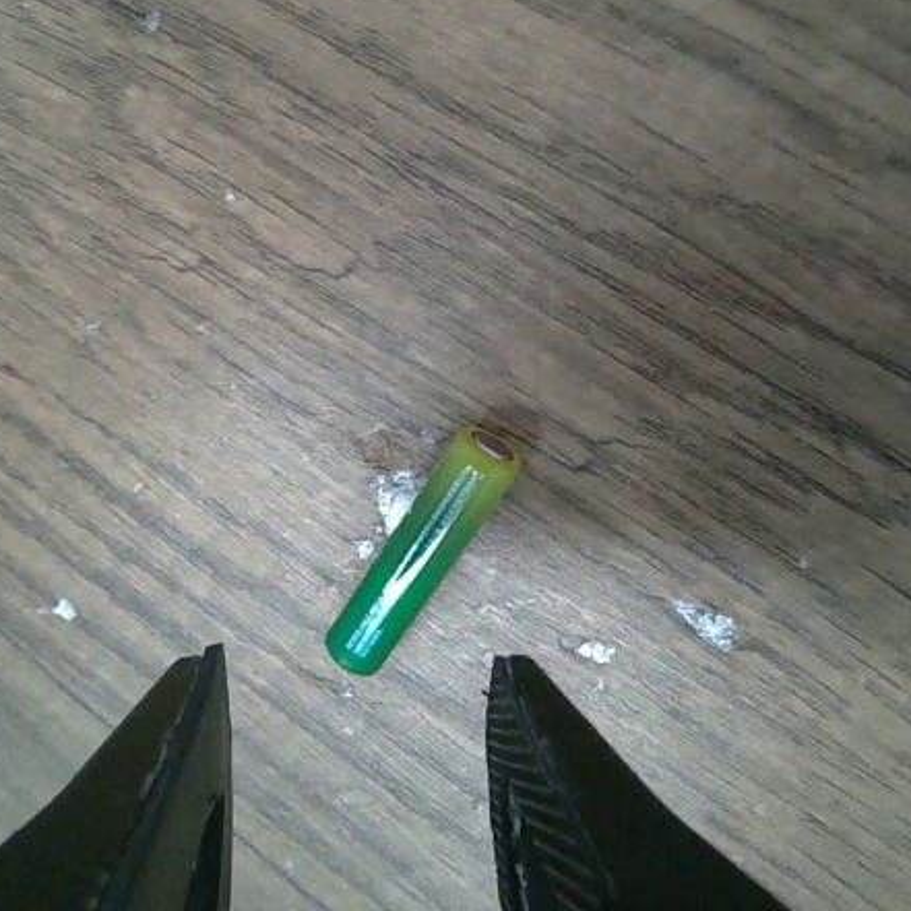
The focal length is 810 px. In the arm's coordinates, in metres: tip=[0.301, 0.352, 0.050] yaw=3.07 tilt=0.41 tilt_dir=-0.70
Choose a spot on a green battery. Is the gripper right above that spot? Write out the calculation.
Green battery: pixel (461, 492)
Spot straight below the gripper: (462, 595)
Error right in the image ≈ 0.002 m
Error up in the image ≈ 0.019 m
Image right, in the arm's axes = (cos(yaw), sin(yaw)) = (cos(3.07), sin(3.07)) = (-0.997, 0.072)
Image up, in the arm's axes = (-sin(yaw), cos(yaw)) = (-0.072, -0.997)
Move = error right × image right + error up × image up = 0.002 × (-0.997, 0.072) + 0.019 × (-0.072, -0.997) = (-0.003, -0.019) m
Target = tip + move = (0.301, 0.352) + (-0.003, -0.019) = (0.298, 0.333) m
Distance to move = √((-0.003)² + (-0.019)²) = 0.019 m
Lined up (within 0.02 m)? 0.019 < 0.02, so yes
